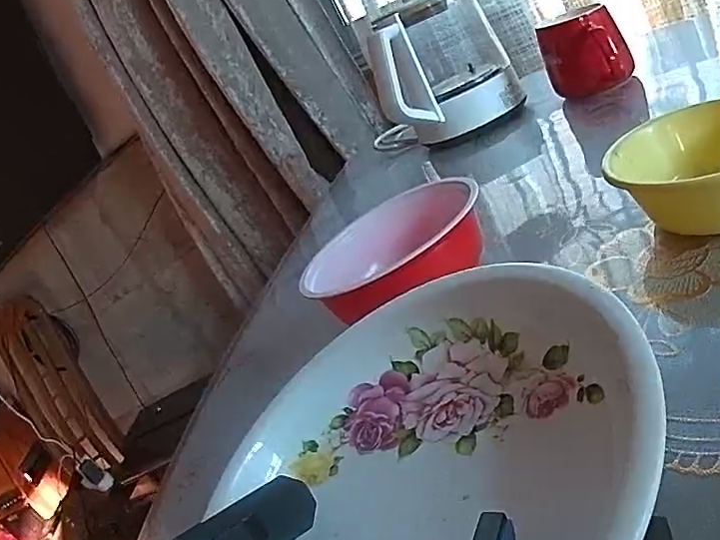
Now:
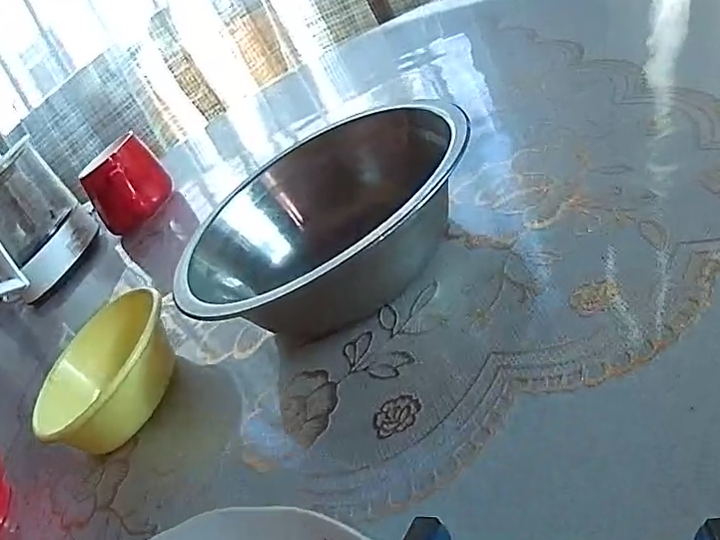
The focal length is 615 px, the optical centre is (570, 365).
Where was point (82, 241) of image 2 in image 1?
[514, 96]
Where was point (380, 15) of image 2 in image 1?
out of view
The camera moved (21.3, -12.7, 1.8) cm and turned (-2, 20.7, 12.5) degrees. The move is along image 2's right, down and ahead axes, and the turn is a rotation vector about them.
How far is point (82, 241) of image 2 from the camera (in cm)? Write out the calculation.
Same point in image 1: (514, 96)
Lens distortion: too large to triangulate
Estimated depth ≈ 52.0 cm
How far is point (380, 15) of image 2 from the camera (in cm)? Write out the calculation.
Same point in image 1: out of view, so can't triangulate
Estimated depth ≈ 95.7 cm
